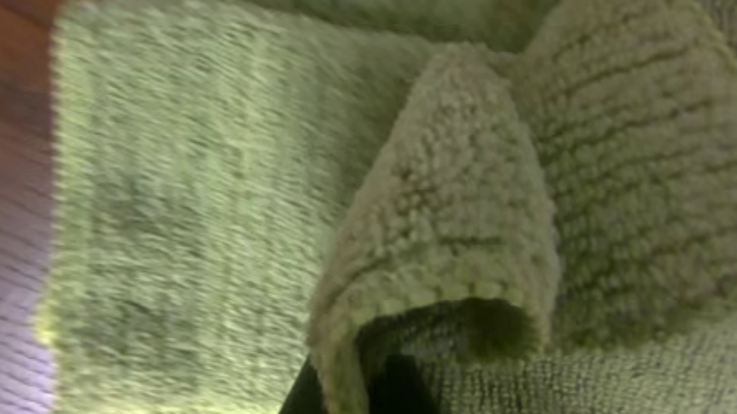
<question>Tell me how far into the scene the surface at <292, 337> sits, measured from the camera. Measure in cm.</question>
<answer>12.7</answer>
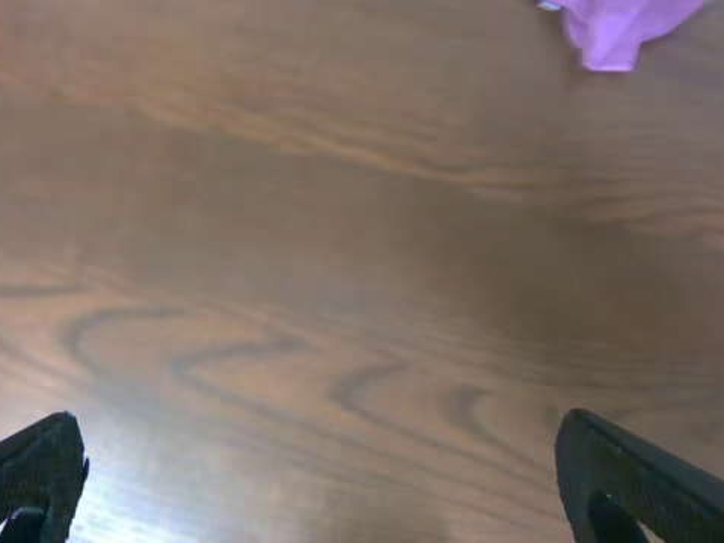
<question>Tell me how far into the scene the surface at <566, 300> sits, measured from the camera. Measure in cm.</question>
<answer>45.2</answer>
